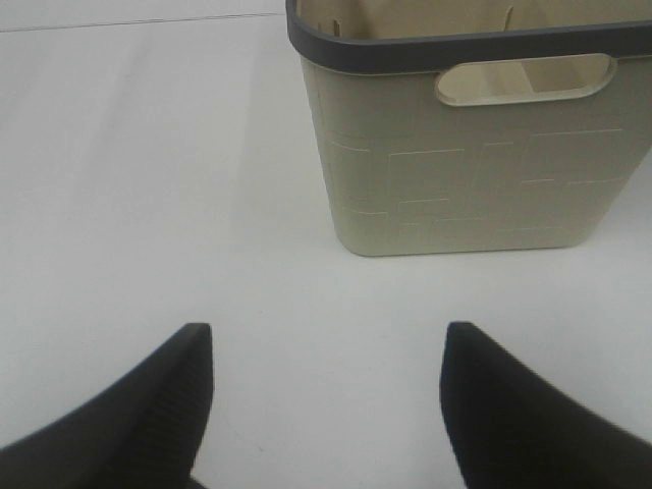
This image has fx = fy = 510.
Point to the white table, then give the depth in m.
<154, 153>, 0.513 meters

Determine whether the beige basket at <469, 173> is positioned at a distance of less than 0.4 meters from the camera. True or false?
True.

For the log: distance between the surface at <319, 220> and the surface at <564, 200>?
0.195 meters.

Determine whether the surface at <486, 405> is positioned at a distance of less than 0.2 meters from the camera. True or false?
True.

